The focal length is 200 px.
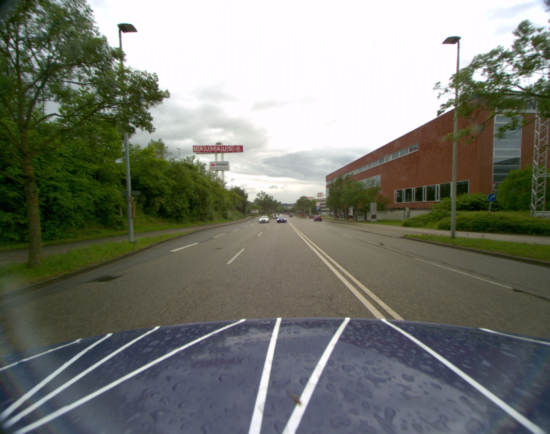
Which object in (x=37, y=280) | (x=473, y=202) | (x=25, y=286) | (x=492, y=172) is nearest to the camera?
(x=25, y=286)

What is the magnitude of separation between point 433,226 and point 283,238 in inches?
566

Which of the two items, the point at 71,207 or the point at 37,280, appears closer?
the point at 37,280

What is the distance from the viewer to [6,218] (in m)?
9.21

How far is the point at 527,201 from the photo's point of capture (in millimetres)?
16114

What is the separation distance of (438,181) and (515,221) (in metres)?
20.8

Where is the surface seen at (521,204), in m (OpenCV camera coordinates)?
(20.44, -1.01, 16.36)

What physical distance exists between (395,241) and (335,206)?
34655mm

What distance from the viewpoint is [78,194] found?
12051mm

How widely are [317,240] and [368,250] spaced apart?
410cm

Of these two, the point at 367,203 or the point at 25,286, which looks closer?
the point at 25,286

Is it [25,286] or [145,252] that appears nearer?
[25,286]

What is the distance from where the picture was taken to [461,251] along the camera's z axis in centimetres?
884

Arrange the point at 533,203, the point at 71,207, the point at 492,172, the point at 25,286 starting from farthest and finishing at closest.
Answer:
1. the point at 492,172
2. the point at 533,203
3. the point at 71,207
4. the point at 25,286

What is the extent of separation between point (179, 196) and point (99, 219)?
34.2 ft

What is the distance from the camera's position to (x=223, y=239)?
14968 mm

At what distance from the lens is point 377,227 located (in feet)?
78.9

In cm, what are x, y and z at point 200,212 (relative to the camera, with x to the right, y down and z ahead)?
(-1124, -68, 3094)

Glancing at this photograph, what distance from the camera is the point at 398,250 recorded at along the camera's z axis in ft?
31.4

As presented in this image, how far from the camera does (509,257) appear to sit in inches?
281

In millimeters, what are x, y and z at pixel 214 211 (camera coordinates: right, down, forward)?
(-11897, -1059, 40241)

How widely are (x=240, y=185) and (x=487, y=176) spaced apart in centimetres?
6599

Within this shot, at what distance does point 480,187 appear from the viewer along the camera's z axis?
2413 cm
